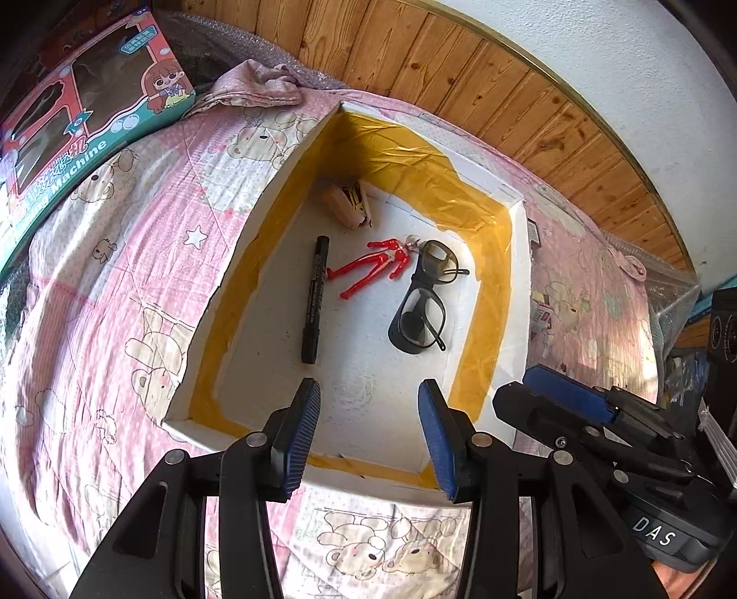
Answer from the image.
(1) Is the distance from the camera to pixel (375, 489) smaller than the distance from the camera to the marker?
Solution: Yes.
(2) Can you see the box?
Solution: Yes.
